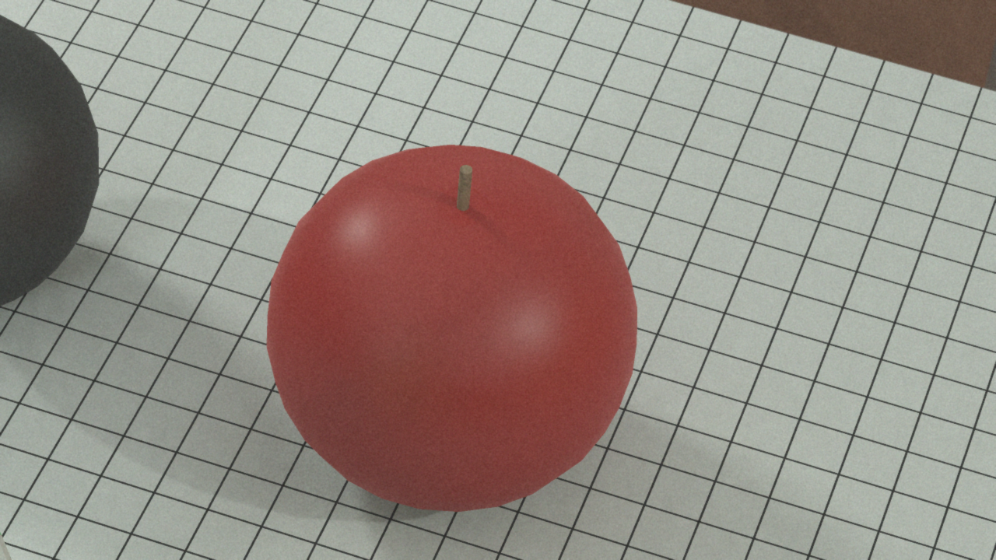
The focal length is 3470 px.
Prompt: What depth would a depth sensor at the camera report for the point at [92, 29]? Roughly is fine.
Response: 0.82 m

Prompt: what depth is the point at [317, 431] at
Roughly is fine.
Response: 0.69 m

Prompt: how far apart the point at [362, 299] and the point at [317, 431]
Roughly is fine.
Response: 0.03 m

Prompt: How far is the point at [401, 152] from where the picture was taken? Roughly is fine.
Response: 0.71 m

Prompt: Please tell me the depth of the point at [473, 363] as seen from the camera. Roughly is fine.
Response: 0.67 m

